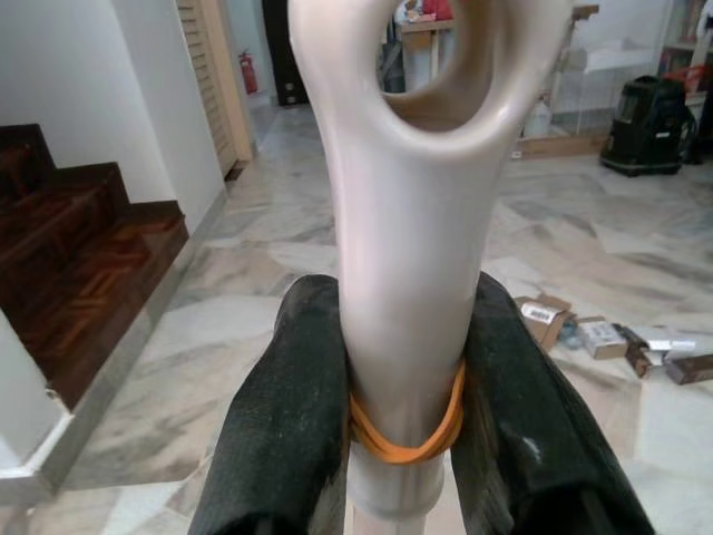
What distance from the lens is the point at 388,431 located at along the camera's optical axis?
7.2 cm

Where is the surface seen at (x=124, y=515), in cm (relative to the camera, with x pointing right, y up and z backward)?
(-47.0, -49.9, -90.7)

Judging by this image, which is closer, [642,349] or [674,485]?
[674,485]

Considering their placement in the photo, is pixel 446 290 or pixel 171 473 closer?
pixel 446 290

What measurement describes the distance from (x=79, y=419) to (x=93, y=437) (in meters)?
0.064

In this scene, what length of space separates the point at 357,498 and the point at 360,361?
0.042 meters

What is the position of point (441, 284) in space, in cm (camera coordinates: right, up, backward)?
(1.1, -0.3, -6.2)

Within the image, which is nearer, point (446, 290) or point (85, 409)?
point (446, 290)

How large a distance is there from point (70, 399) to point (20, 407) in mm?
129

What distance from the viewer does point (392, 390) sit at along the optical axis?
70mm

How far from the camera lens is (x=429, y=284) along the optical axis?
6.1 centimetres

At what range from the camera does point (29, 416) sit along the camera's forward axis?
0.923 m

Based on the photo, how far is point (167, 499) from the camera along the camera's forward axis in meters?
0.926

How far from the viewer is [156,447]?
1.038 m

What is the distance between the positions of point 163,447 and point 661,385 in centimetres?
116.2

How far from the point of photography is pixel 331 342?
69mm

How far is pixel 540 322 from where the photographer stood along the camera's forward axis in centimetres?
121.3
